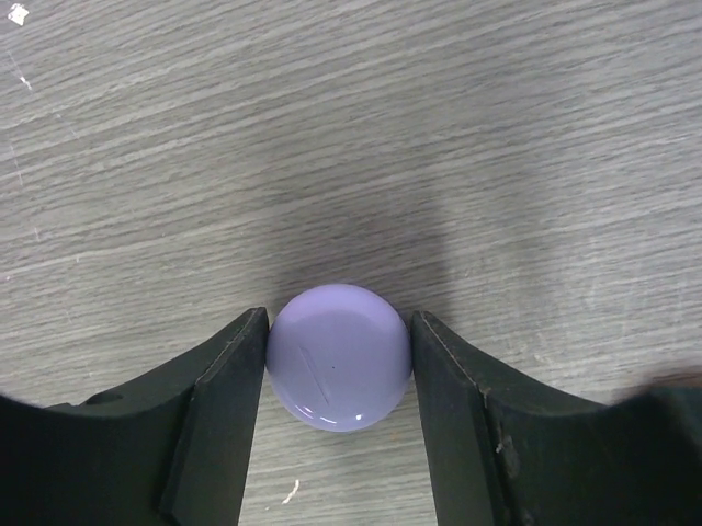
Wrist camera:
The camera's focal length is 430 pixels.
1. In this image, is the lilac disc narrower than 2 centimetres?
A: No B: Yes
A
2. What's the depth to the lilac disc?
A: 9.5 centimetres B: 13.5 centimetres
B
